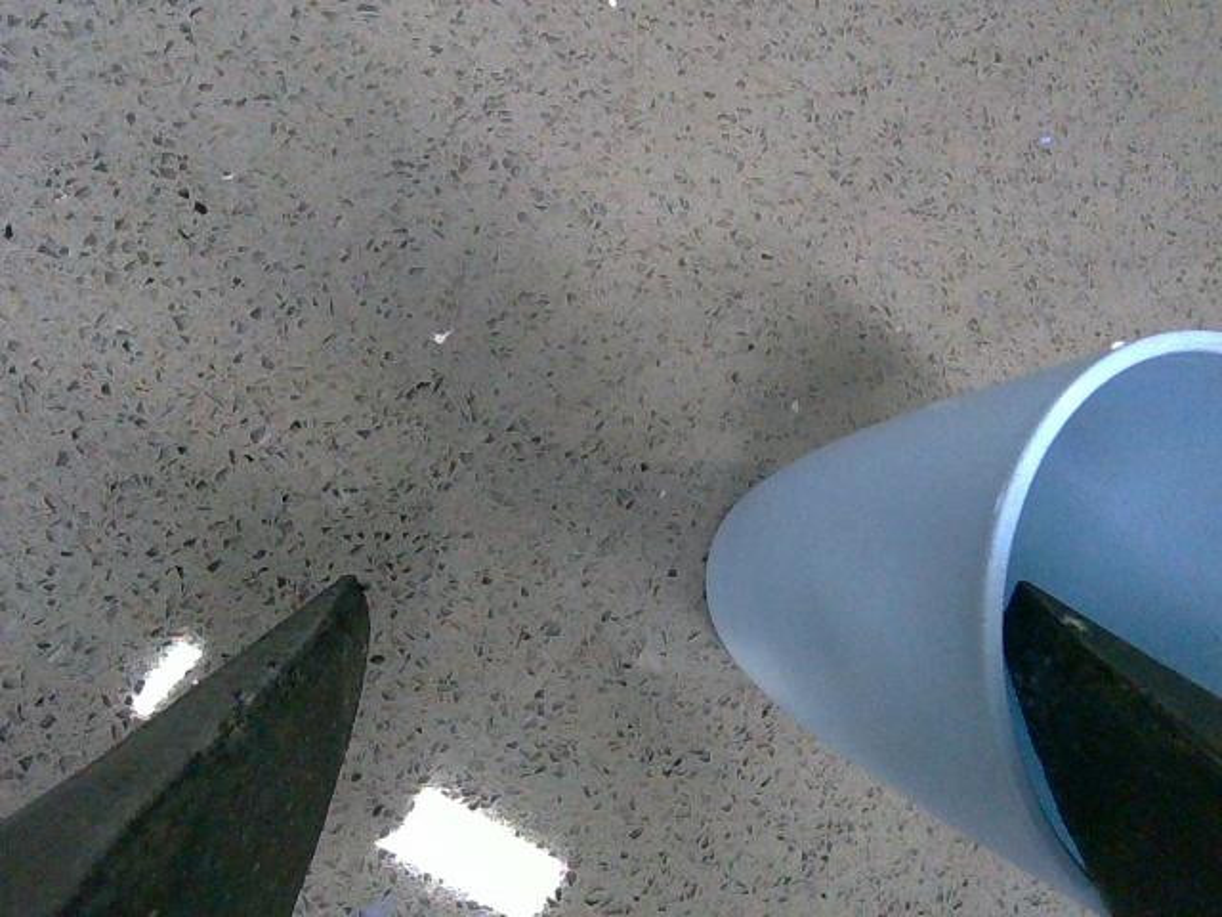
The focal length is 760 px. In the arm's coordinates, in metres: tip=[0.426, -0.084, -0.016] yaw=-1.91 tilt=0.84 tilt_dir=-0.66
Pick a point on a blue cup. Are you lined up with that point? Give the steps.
Blue cup: pixel (890, 602)
Going straight down, the gripper lands at: (526, 646)
Error right in the picture ≈ 0.027 m
Error up in the picture ≈ 0.004 m
Picture right, in the arm's axes = (cos(yaw), sin(yaw)) = (cos(-1.91), sin(-1.91)) = (-0.333, -0.943)
Picture up, in the arm's axes = (-sin(yaw), cos(yaw)) = (0.943, -0.333)
Move = error right * picture right + error up * picture up = 0.027 * (-0.333, -0.943) + 0.004 * (0.943, -0.333) = (-0.005, -0.027) m
Goal = tip + move = (0.426, -0.084) + (-0.005, -0.027) = (0.421, -0.111) m
Distance to move = sqrt((-0.005)^2 + (-0.027)^2) = 0.027 m
Lined up (within 0.02 m)? 0.027 >= 0.02, so no
